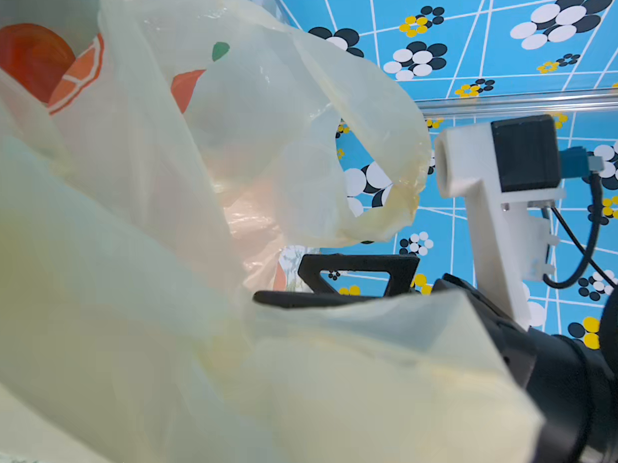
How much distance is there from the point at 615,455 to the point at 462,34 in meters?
0.690

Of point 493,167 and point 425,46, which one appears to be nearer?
point 493,167

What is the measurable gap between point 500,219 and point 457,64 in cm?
70.3

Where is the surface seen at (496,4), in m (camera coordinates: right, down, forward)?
(0.323, -0.369, 0.566)

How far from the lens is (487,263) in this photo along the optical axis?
16.5 centimetres

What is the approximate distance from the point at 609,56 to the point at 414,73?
0.358m

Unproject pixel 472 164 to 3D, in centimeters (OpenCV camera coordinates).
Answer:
(7.4, -2.9, 15.6)

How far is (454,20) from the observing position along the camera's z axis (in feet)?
1.999

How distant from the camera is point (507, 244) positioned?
151 mm

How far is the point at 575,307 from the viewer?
0.732 m

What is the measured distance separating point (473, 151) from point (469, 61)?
686mm

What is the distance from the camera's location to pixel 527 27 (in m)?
0.607

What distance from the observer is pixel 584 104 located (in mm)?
762

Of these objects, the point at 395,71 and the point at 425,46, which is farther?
the point at 395,71

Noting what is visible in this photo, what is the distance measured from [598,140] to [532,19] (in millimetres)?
336

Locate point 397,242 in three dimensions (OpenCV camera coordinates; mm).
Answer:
(223, 21, 869)

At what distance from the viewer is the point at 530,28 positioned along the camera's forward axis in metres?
0.609

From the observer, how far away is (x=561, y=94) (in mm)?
768

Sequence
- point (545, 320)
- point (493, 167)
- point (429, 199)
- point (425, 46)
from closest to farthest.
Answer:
1. point (493, 167)
2. point (425, 46)
3. point (545, 320)
4. point (429, 199)

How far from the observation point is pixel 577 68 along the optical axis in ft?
2.269

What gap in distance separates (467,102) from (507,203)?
31.41 inches

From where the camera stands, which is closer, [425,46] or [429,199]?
[425,46]

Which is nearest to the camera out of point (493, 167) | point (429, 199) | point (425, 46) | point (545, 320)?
point (493, 167)
